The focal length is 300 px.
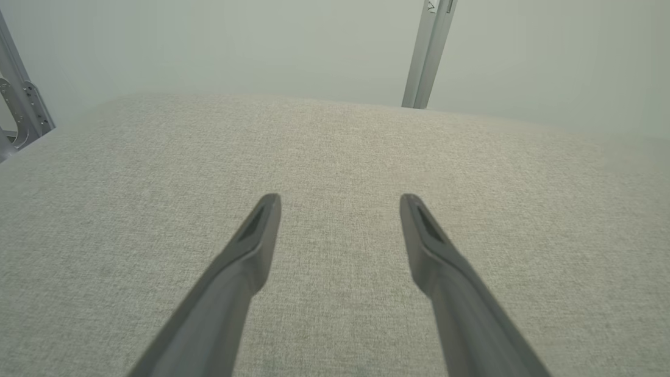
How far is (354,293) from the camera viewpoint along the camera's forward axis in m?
0.188

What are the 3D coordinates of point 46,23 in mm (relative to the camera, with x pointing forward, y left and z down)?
(654, 685, -392)

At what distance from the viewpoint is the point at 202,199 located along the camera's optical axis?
240 millimetres

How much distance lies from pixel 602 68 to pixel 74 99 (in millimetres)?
1366

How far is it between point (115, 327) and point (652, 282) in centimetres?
36.1

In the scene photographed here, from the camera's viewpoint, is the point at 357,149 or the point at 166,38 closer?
the point at 357,149

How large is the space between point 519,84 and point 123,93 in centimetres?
102.0

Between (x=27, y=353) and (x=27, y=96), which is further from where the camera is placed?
(x=27, y=96)

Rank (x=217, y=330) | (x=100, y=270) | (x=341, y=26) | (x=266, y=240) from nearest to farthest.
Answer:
(x=217, y=330) → (x=266, y=240) → (x=100, y=270) → (x=341, y=26)

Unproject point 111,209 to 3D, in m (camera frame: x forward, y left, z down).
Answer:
(0.226, 0.175, 0.016)

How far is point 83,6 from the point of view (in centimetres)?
63.5

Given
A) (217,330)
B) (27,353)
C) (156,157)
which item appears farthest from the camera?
(156,157)

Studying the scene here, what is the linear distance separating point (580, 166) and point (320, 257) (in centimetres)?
32.5

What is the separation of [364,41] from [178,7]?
1.388ft

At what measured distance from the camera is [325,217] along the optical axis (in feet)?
0.767

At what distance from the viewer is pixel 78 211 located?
22.2cm

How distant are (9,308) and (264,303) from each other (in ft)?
0.491

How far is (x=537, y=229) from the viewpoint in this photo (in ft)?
0.792

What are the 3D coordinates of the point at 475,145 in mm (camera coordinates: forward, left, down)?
(348, -166, -51)

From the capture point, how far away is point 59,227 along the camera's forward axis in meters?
0.209

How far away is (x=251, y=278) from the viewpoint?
79 mm

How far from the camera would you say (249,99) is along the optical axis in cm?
42.8

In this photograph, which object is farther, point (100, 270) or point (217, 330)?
point (100, 270)
